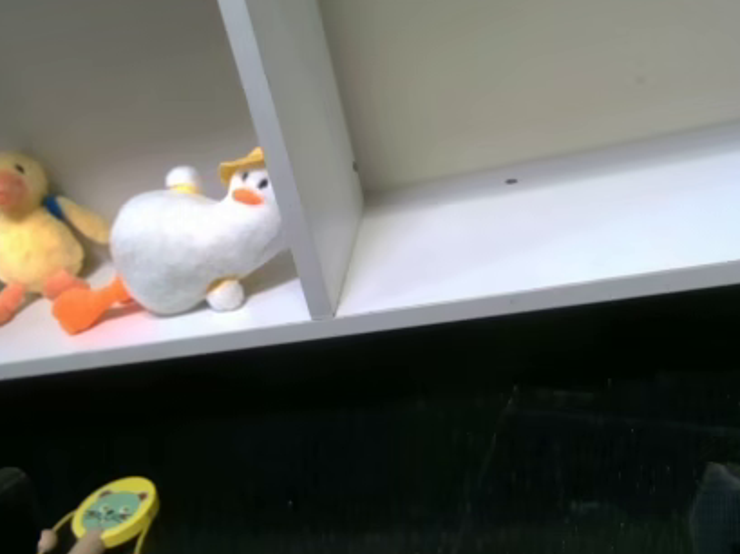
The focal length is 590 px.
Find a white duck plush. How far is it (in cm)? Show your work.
Location: (190, 243)
Edges: (149, 192), (178, 311)
Size in pixels = sqrt((178 - 149)^2 + (311 - 192)^2) = 122 px
True size ≈ 7.5 cm
Distance = focal length * true size / size in pixels = 590 * 7.5 / 122 = 36.3 cm
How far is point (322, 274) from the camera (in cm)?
31.4
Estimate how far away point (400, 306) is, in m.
0.311
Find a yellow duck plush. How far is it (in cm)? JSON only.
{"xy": [26, 236], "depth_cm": 45.0}
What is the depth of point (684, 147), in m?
0.406
